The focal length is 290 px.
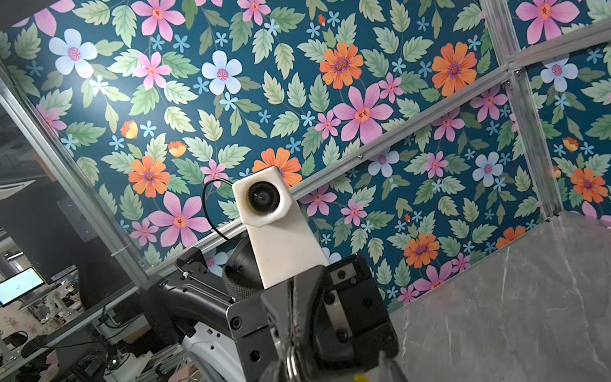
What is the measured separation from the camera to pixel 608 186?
0.593 m

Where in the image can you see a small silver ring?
(291, 368)

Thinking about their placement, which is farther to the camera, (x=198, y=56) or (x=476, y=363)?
(x=198, y=56)

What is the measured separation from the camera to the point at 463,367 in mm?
503

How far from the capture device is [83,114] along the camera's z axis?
0.687 meters

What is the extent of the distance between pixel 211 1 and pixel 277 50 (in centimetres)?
16.2

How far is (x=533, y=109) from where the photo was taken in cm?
70.4

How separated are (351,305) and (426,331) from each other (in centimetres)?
54.3

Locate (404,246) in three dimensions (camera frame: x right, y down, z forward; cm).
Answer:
(28.0, 14.6, 78.1)

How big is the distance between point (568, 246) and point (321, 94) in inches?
26.06

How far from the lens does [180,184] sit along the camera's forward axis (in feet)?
2.365

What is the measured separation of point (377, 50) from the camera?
2.298ft

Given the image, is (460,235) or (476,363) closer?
(476,363)

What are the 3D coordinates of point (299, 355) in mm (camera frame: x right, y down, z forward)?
(-2, 60, 109)

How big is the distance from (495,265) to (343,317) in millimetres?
681

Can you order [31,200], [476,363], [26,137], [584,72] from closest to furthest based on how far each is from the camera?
1. [476,363]
2. [584,72]
3. [26,137]
4. [31,200]

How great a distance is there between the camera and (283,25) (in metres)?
0.684

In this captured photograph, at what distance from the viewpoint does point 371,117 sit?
721mm
